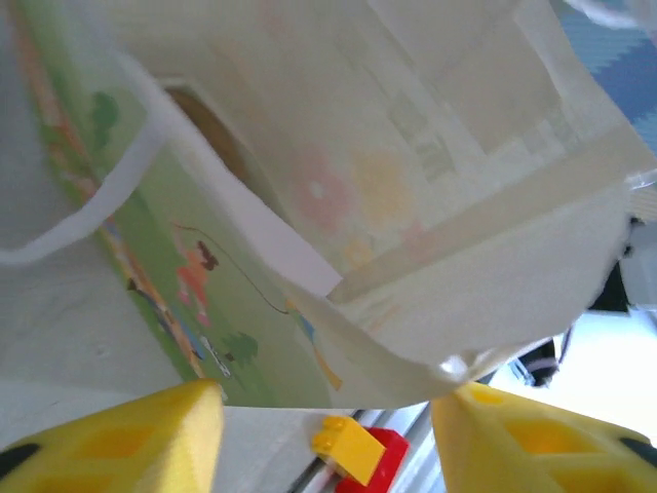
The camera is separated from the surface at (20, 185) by 0.28m.
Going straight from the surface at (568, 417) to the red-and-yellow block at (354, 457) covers 0.26m.
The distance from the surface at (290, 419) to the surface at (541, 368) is 0.32m.
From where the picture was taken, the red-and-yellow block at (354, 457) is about 0.30m away.
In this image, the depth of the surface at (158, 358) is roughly 0.29m.
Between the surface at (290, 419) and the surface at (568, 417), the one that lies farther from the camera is the surface at (290, 419).
